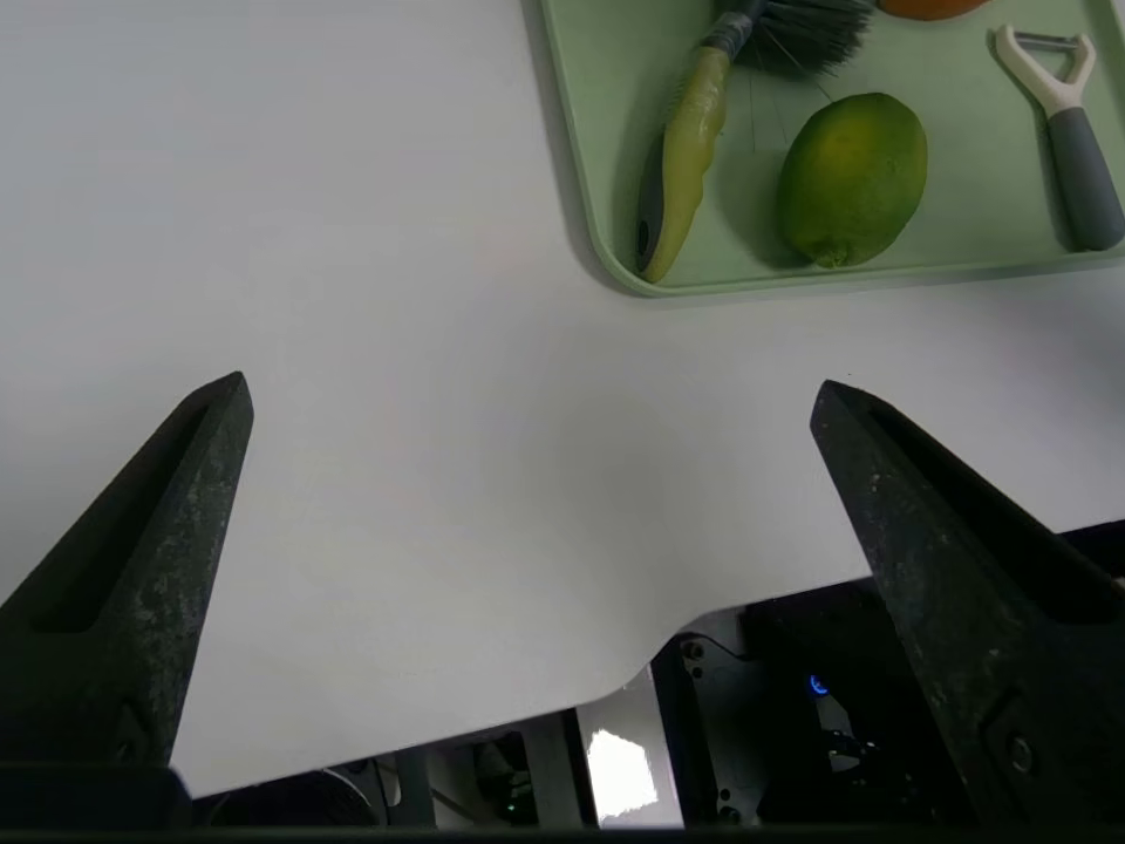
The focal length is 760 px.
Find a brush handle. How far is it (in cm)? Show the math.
Pixel: (679, 165)
Opposite edges: (652, 156), (706, 171)
Size in the image = sqrt((706 - 652)^2 + (171 - 156)^2) = 56 px
Physical size: about 2.6 cm
Distance from the camera = focal length * physical size / size in the image = 760 * 2.6 / 56 = 35.3 cm
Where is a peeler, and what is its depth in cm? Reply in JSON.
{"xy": [1090, 197], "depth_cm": 41.6}
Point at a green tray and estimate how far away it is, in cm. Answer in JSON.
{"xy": [986, 224], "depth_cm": 41.5}
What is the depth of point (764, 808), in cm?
44.0
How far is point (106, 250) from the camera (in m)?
0.300
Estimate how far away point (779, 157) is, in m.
0.389
